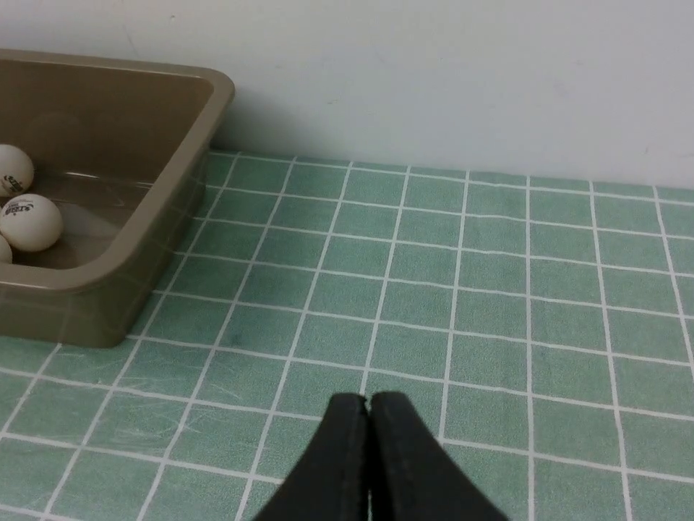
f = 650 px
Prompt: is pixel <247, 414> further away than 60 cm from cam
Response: No

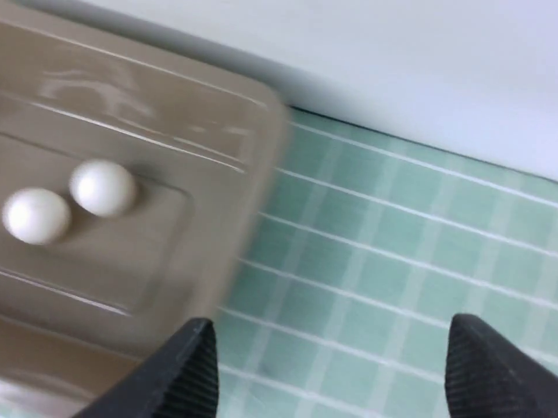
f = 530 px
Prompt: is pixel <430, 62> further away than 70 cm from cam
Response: No

